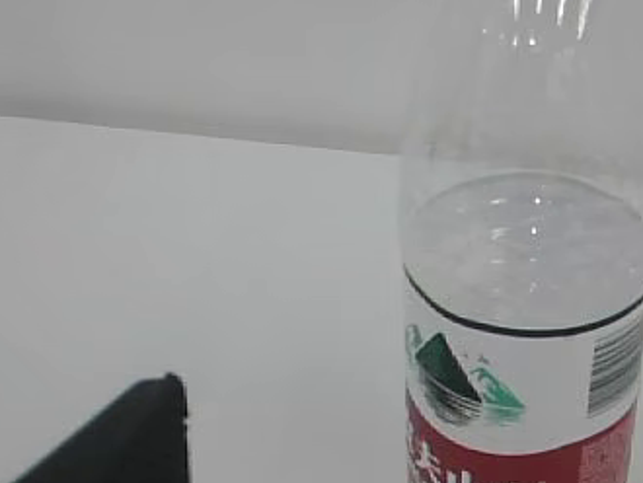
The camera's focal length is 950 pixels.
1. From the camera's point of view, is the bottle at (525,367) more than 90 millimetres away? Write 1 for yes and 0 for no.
1
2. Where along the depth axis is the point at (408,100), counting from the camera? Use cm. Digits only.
51.2
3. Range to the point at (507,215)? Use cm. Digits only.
19.7
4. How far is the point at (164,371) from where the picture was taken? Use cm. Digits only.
39.2
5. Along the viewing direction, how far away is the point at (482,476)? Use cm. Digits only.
23.5
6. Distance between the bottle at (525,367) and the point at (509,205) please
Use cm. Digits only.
3.9
